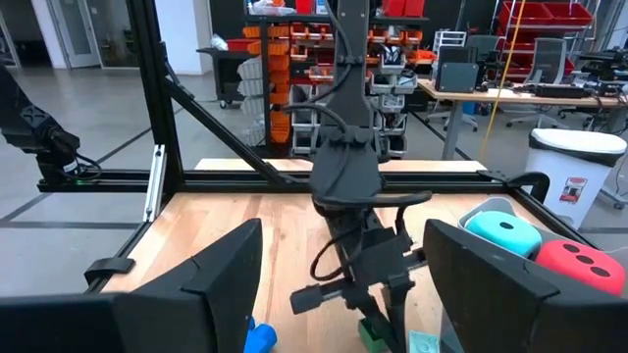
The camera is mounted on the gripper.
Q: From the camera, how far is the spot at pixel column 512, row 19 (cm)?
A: 430.7 centimeters
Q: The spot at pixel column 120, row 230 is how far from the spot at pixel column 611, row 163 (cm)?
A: 287.3 centimeters
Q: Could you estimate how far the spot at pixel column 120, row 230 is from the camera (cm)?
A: 193.2 centimeters
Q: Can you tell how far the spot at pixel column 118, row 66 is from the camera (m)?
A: 5.826 meters
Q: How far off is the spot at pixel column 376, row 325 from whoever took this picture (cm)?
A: 32.2 centimeters
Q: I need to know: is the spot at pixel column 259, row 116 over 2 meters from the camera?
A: Yep
